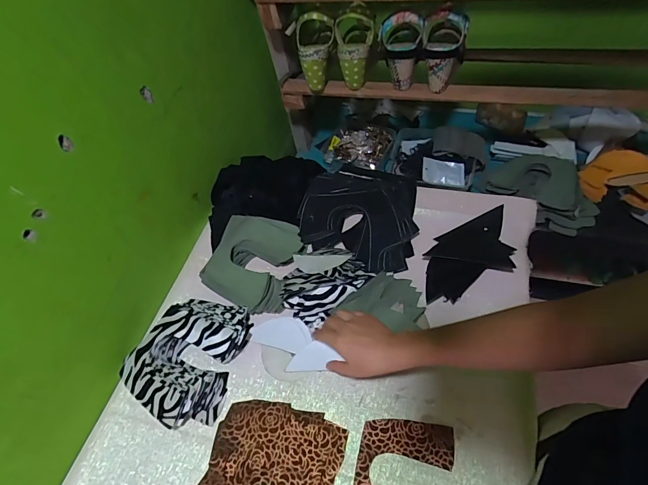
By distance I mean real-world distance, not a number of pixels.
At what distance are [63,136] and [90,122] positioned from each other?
0.144 feet

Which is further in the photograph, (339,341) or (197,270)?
(197,270)

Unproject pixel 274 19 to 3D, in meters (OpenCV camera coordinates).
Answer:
(-0.096, -0.439, 0.699)

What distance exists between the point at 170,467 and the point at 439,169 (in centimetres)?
75.2

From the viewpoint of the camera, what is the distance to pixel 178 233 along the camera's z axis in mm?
666

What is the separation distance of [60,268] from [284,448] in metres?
0.369

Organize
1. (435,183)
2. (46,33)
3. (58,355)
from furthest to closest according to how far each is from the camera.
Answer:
(435,183), (58,355), (46,33)

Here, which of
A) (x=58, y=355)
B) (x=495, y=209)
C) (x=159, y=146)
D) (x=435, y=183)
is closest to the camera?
(x=58, y=355)

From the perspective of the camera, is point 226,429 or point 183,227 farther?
point 183,227

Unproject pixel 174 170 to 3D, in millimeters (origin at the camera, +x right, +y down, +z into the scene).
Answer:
(-259, -126, 635)

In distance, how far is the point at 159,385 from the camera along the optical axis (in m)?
0.529

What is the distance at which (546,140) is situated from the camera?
875 millimetres

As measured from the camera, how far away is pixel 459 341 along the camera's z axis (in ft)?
1.392

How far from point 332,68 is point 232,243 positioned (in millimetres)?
498

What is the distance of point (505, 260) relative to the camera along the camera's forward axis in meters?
0.574

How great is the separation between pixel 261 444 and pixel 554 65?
36.61 inches

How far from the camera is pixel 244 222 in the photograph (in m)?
0.666

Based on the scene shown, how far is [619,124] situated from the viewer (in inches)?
33.07

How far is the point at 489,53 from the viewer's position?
30.75 inches

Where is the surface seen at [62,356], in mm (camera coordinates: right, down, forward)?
(-338, 147, 486)

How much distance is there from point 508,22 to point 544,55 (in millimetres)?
147

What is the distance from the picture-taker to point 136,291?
23.33 inches

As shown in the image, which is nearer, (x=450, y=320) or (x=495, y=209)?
(x=450, y=320)
